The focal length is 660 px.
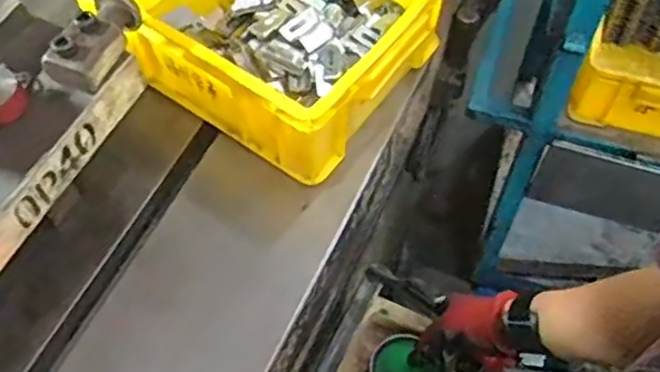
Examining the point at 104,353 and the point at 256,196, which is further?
the point at 256,196

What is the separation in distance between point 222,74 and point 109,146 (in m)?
0.162

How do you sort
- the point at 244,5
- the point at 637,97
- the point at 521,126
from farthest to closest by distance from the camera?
the point at 521,126
the point at 637,97
the point at 244,5

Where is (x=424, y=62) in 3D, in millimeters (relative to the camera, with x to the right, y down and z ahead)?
(110, -143, 759)

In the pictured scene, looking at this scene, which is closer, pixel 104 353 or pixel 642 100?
pixel 104 353

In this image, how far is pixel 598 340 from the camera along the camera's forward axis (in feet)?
1.736

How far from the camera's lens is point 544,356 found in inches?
23.17

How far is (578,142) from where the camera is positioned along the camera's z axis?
1014mm

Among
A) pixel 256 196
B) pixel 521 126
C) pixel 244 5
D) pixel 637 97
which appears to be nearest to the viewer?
pixel 256 196

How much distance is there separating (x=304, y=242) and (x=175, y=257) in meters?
0.125

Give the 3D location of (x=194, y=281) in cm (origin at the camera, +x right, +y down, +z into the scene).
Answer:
(-12.9, 9.1, 63.5)

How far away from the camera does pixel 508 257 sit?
1.567 meters

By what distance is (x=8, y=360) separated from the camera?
0.610m

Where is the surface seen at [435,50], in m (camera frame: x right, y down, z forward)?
(0.125, -0.160, 0.770)

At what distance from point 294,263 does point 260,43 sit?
0.774ft

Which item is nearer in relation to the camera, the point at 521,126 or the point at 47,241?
the point at 47,241

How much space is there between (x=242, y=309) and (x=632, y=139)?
2.287 feet

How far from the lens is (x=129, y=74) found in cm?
61.5

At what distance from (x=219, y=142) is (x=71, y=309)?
216 mm

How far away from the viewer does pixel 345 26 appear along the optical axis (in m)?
0.713

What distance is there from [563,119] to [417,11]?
479 millimetres

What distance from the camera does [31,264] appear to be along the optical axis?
63.2cm

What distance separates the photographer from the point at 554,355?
0.575 m
